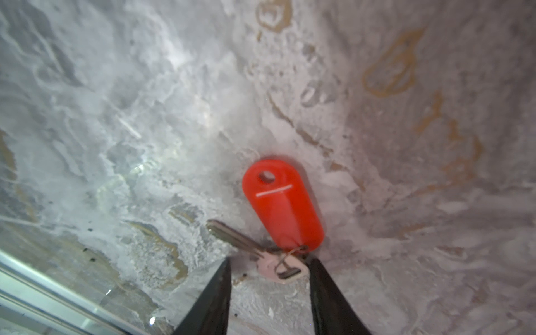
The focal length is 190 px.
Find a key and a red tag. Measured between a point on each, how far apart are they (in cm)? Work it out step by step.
Key: pixel (281, 270), depth ≈ 9.4 cm
Red tag: pixel (272, 184), depth ≈ 6.6 cm
Difference in the image plane ≈ 4.3 cm
Depth difference = 9.4 − 6.6 = 2.8 cm
Distance = √(difference in the image plane² + depth difference²) = √(4.3² + 2.8²) = 5.1 cm
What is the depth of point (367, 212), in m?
0.077
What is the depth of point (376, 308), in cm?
11.6
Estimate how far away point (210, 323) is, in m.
0.065
